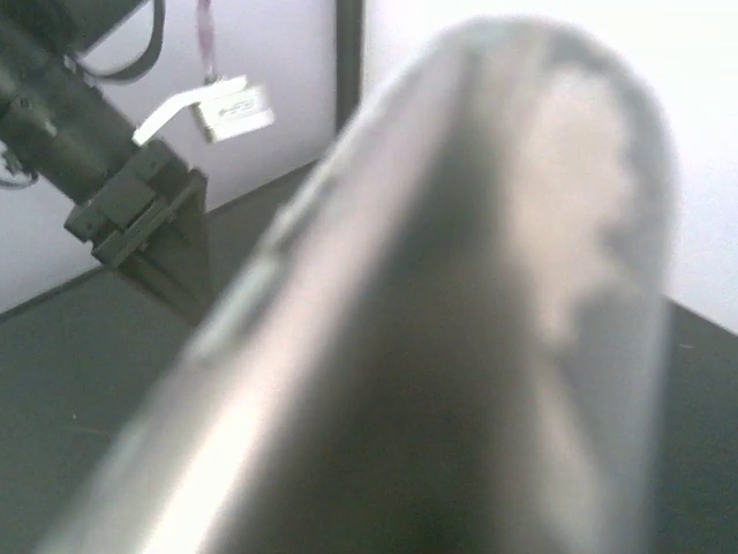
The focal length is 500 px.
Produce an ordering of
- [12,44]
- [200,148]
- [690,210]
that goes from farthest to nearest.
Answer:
1. [200,148]
2. [690,210]
3. [12,44]

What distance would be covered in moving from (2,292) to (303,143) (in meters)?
0.455

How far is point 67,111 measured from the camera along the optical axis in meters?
0.243

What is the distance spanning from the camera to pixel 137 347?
0.471 m

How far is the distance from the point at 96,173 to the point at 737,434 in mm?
524

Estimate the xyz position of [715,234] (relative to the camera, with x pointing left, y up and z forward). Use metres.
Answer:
(-0.328, 0.040, 0.492)

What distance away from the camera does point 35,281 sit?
21.70 inches

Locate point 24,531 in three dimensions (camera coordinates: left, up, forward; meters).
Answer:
(0.253, -0.188, 0.347)

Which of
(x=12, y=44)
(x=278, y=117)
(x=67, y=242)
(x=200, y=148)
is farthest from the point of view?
(x=278, y=117)

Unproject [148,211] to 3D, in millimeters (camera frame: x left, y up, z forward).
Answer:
(115, 34, 251)

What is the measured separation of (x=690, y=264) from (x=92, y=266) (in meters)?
0.665

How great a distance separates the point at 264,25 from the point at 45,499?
563mm

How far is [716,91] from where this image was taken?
17.27 inches

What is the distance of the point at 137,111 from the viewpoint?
0.558 m

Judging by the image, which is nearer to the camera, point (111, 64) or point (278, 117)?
point (111, 64)

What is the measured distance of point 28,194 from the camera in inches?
19.83

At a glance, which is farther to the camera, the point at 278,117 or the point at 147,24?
the point at 278,117

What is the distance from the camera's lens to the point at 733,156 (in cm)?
45.2

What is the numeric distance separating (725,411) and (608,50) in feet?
1.123

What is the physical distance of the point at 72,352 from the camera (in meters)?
0.463

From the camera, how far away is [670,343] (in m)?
0.505

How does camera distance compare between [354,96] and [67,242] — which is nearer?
[67,242]

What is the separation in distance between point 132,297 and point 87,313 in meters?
0.047
